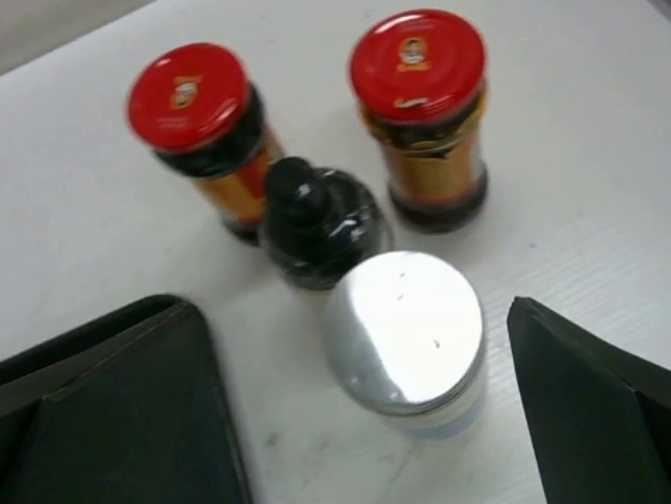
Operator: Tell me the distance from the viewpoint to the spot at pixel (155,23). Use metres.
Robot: 0.525
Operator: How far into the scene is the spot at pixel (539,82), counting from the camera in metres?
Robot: 0.395
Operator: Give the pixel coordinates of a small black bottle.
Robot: (320,223)
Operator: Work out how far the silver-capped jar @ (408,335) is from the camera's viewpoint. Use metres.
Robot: 0.192
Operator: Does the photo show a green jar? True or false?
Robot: false
